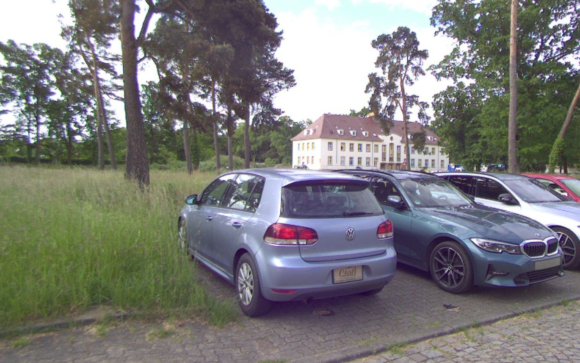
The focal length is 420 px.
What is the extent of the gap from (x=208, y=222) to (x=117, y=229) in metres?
1.10

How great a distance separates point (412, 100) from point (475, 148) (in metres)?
18.8

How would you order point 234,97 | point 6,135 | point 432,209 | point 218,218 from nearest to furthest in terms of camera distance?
1. point 218,218
2. point 432,209
3. point 234,97
4. point 6,135

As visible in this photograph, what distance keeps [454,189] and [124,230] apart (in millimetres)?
5075

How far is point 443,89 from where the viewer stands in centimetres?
7467

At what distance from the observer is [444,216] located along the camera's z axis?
5393 millimetres

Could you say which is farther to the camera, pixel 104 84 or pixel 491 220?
pixel 104 84

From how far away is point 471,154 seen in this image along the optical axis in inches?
2836

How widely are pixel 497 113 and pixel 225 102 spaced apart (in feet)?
157

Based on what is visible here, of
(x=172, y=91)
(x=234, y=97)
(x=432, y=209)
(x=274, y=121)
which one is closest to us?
(x=432, y=209)

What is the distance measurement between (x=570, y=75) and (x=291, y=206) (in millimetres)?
59470

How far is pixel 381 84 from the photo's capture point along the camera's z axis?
6086 centimetres

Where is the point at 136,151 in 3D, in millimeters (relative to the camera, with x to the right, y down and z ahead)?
(-4757, -901, 13329)

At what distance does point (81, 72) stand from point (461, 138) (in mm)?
62794

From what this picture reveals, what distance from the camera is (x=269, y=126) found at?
51.1 m

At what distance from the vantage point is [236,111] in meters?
9.58

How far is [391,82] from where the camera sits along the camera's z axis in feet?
200

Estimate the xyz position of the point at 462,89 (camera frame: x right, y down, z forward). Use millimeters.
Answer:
(32358, -16514, 75517)

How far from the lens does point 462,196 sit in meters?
6.81

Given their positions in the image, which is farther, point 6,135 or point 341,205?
point 6,135

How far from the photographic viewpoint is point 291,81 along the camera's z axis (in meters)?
50.4

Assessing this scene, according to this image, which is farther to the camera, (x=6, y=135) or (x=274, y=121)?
(x=6, y=135)

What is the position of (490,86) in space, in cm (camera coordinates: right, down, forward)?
(2303, -1050, 4631)
